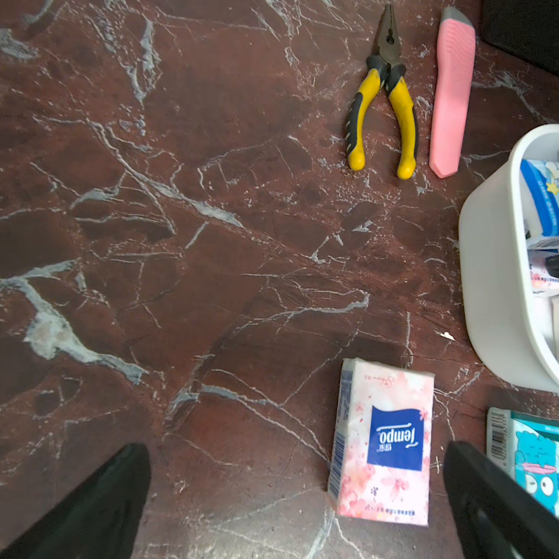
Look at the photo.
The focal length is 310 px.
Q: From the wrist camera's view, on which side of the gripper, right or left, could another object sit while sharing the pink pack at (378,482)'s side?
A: Right.
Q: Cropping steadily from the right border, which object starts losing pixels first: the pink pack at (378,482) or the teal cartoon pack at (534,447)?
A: The teal cartoon pack.
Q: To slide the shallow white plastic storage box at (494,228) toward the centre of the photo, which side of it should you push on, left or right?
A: Right.
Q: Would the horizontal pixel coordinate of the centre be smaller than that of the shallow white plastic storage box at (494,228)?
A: Yes.
